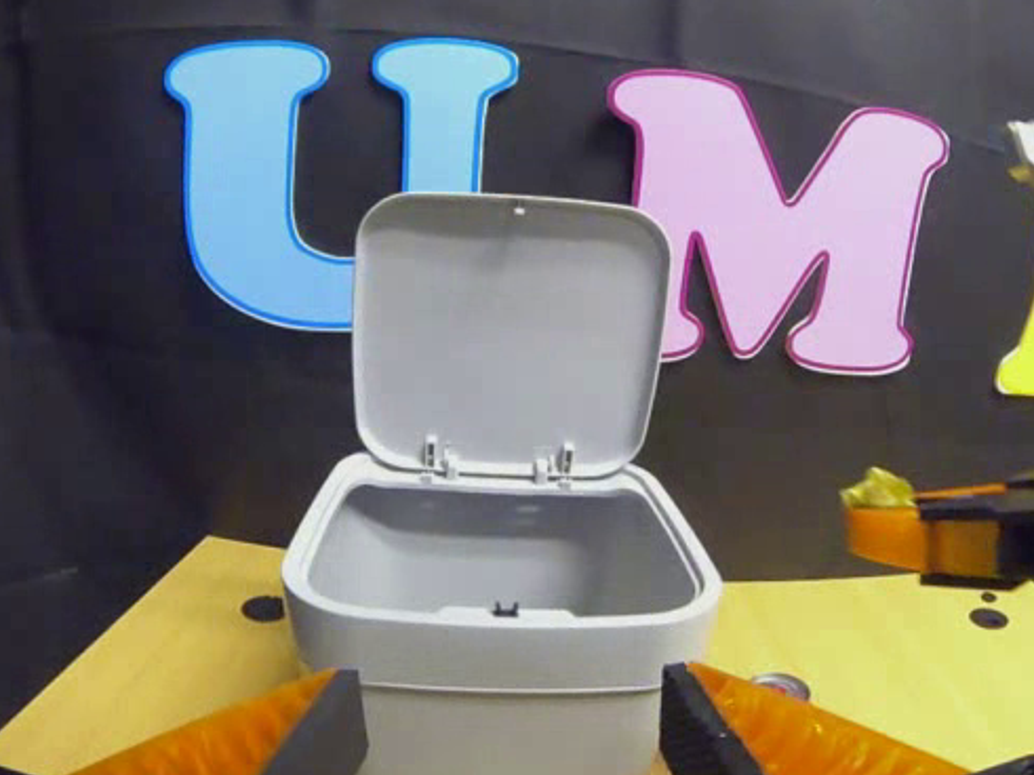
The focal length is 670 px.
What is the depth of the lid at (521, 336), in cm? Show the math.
Actual span ≈ 19.6 cm
Edge pixels: (355, 324), (660, 347)
Span in pixels = √((660 - 355)² + (347 - 324)²) = 306 px
Distance = focal length × actual span / span in pixels = 670 × 19.6 / 306 = 42.9 cm
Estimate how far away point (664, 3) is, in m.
0.52
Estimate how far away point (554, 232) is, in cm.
40.0
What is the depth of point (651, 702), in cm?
28.5
